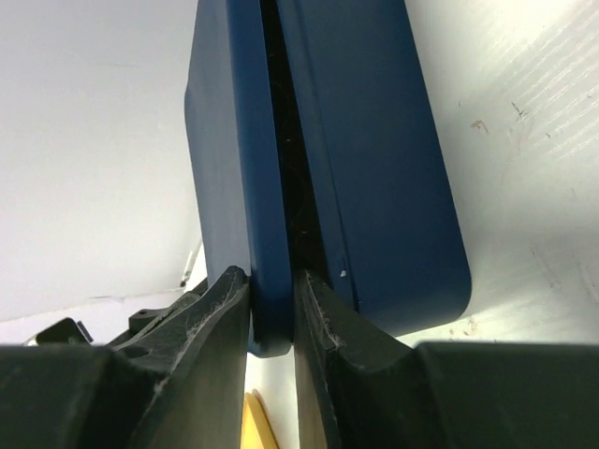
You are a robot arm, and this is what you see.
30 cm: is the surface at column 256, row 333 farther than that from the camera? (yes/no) No.
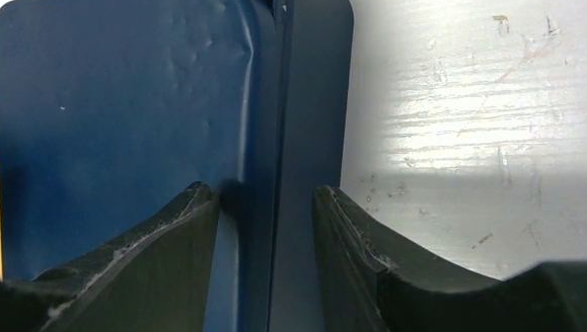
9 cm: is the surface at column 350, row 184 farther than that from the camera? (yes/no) Yes.
